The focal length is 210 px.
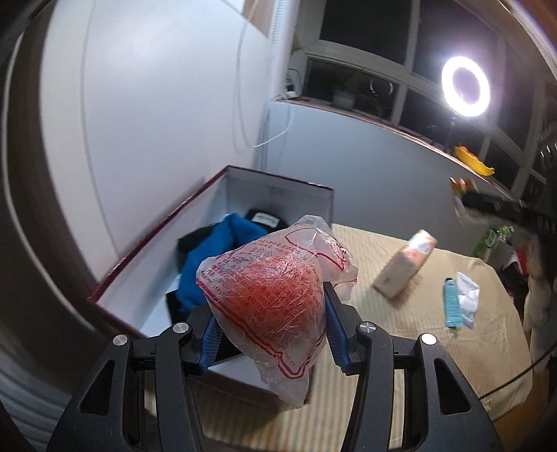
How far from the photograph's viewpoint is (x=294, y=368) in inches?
3.37

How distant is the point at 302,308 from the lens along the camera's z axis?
85 millimetres

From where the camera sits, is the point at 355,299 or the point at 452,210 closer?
the point at 355,299

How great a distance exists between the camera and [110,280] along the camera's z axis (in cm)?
14.5

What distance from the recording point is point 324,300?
97 millimetres

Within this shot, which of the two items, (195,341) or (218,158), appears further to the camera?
(218,158)

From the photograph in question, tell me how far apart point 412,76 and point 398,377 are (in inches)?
61.77

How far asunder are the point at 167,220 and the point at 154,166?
0.206 ft

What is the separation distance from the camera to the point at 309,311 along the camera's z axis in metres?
0.087

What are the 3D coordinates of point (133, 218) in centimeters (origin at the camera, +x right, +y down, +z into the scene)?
(-14.8, -1.3, 19.1)

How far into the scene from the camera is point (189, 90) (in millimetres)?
214

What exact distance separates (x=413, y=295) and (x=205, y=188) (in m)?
0.372

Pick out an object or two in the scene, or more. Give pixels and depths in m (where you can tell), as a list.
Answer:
- thin printed plastic bag (275, 296): 0.084 m
- open maroon box (279, 188): 0.351 m
- blue cloth (202, 262)
- tissue pack (406, 269): 0.248 m
- striped tablecloth (380, 313): 0.267 m
- white pouch (467, 299)

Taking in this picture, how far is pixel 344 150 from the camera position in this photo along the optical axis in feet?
2.118

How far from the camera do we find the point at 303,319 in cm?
8.5

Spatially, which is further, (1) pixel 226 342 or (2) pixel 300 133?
(2) pixel 300 133

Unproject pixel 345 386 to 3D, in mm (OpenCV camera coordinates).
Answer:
(78, 173, 181)

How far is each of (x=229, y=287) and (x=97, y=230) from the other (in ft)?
0.467
